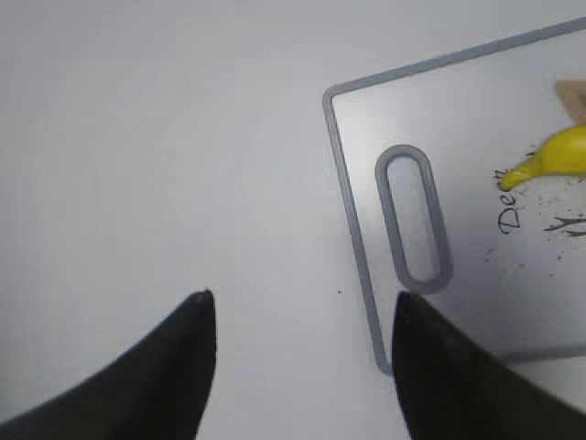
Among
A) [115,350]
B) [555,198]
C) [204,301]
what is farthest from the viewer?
[115,350]

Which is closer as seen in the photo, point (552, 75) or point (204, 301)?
point (204, 301)

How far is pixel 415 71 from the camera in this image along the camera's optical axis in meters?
0.34

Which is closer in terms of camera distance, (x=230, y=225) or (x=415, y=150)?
(x=415, y=150)

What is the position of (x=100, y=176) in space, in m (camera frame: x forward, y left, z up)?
(0.419, 0.181, 0.028)

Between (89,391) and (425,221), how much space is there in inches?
11.47

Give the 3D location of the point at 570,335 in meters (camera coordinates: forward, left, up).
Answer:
(0.308, -0.187, -0.087)

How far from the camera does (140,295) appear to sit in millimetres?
406

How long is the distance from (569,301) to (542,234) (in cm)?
4.8

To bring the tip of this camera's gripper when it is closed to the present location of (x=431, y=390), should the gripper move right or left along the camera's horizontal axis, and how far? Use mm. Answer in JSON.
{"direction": "right", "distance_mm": 25}

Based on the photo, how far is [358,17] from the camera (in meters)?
0.35

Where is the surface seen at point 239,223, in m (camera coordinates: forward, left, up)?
(0.379, 0.047, -0.013)

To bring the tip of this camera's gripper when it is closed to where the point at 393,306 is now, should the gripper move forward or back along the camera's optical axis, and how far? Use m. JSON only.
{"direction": "forward", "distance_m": 0.221}

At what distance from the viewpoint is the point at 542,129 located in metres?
0.31

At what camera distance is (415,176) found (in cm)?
33.6

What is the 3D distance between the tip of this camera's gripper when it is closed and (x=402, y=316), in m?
0.03

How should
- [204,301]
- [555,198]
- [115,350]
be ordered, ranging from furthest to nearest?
[115,350] > [555,198] > [204,301]

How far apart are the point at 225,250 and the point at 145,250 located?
0.258 ft

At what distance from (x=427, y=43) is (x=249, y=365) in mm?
290

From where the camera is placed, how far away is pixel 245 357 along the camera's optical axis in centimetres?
37.7

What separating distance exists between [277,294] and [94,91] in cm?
25.4

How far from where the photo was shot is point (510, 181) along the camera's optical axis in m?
0.31

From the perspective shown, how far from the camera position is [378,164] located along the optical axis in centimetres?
34.2

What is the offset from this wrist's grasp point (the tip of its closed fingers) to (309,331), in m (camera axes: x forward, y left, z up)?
(0.242, -0.009, -0.067)

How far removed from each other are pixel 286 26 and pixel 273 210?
15.1 centimetres

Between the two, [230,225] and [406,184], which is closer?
[406,184]

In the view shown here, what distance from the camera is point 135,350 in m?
0.09
